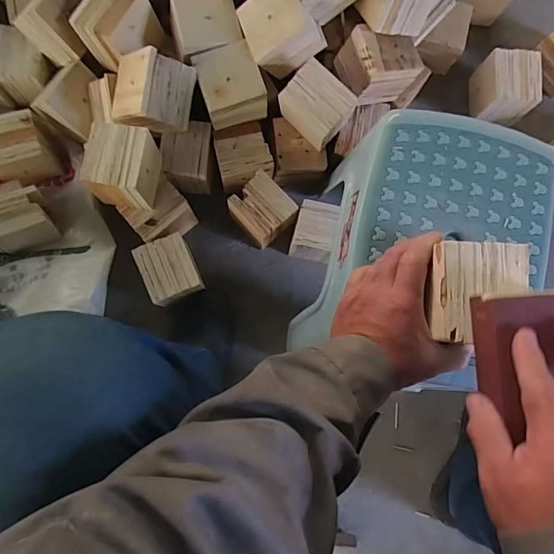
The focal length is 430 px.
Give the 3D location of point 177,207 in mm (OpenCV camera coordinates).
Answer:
(-162, -114, 699)

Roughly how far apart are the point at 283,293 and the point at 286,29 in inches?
16.38

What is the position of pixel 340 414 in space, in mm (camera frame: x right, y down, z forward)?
(51, 112, 348)

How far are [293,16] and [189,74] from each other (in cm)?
17.5

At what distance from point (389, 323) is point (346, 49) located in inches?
19.87

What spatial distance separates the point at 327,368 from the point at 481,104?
2.180 feet

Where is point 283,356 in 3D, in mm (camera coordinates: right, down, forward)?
(6, 70, 376)

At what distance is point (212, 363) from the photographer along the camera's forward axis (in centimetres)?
63.8

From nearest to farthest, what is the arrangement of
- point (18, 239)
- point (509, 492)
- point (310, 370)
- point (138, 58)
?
point (509, 492) < point (310, 370) < point (138, 58) < point (18, 239)

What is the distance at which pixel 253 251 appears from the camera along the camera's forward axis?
2.558ft

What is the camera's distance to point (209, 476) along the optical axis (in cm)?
24.7

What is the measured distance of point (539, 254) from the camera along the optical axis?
19.38 inches

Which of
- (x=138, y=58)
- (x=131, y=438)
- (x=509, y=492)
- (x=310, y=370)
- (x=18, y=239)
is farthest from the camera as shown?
(x=18, y=239)

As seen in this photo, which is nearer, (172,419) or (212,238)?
(172,419)

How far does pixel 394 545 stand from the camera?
72.0 centimetres

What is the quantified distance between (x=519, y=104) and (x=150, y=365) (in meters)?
0.775

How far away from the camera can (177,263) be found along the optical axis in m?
0.679

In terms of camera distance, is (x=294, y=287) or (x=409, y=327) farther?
(x=294, y=287)

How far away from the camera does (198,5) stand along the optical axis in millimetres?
672

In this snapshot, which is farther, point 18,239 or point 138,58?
point 18,239

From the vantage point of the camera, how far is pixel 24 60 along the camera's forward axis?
754 millimetres

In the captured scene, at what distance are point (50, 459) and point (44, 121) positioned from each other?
0.733 m

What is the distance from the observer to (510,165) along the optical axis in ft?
1.650
